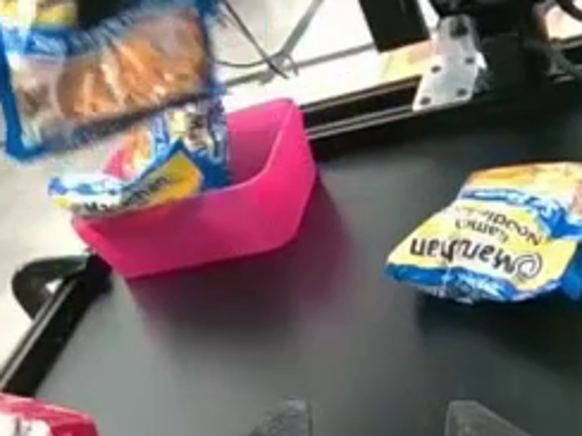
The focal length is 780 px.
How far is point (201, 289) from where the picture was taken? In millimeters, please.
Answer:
598 mm
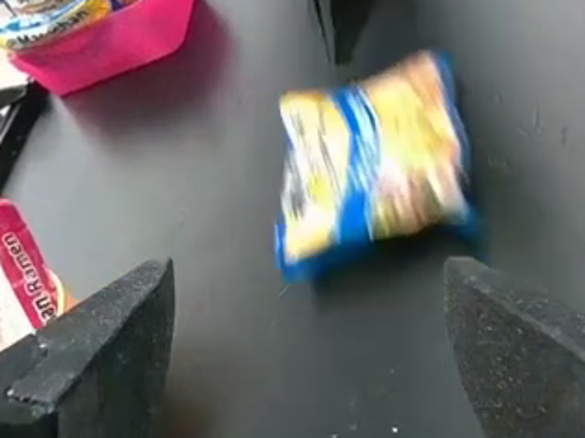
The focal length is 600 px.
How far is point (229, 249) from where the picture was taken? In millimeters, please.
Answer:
397 mm
